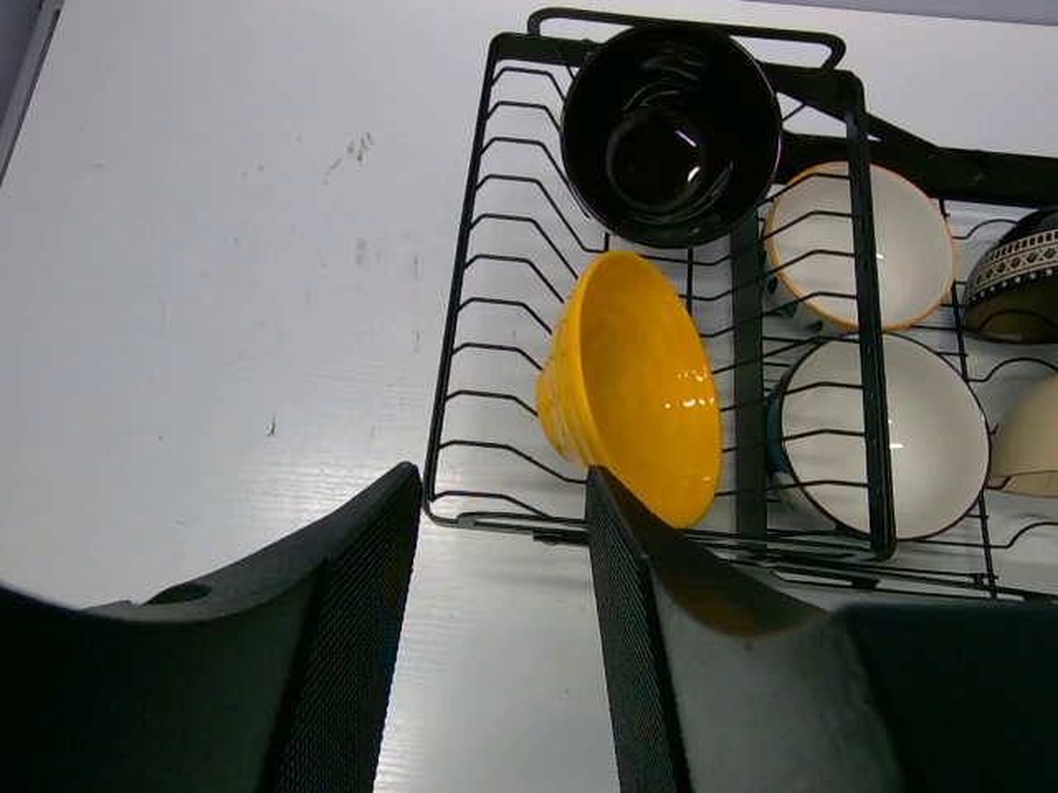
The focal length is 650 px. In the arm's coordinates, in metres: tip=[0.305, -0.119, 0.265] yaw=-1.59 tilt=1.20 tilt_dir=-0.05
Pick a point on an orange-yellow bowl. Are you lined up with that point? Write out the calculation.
Orange-yellow bowl: pixel (625, 392)
Spot straight below the gripper: (490, 562)
Gap right in the picture ~ 0.062 m
Gap up in the picture ~ 0.072 m
Picture right, in the arm's axes = (cos(yaw), sin(yaw)) = (cos(-1.59), sin(-1.59)) = (-0.019, -1.000)
Picture up, in the arm's axes = (-sin(yaw), cos(yaw)) = (1.000, -0.019)
Move = gap right * picture right + gap up * picture up = 0.062 * (-0.019, -1.000) + 0.072 * (1.000, -0.019) = (0.071, -0.063) m
Target = tip + move = (0.305, -0.119) + (0.071, -0.063) = (0.376, -0.182) m
Length of the move = sqrt(0.071**2 + (-0.063)**2) = 0.095 m
Lined up (within 0.02 m)? 0.095 >= 0.02, so no
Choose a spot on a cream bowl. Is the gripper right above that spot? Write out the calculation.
Cream bowl: pixel (913, 235)
Spot straight below the gripper: (490, 562)
Gap right in the picture ~ 0.246 m
Gap up in the picture ~ 0.187 m
Picture right, in the arm's axes = (cos(yaw), sin(yaw)) = (cos(-1.59), sin(-1.59)) = (-0.019, -1.000)
Picture up, in the arm's axes = (-sin(yaw), cos(yaw)) = (1.000, -0.019)
Move = gap right * picture right + gap up * picture up = 0.246 * (-0.019, -1.000) + 0.187 * (1.000, -0.019) = (0.182, -0.250) m
Target = tip + move = (0.305, -0.119) + (0.182, -0.250) = (0.487, -0.369) m
Length of the move = sqrt(0.182**2 + (-0.250)**2) = 0.309 m
Lined up (within 0.02 m)? 0.309 >= 0.02, so no
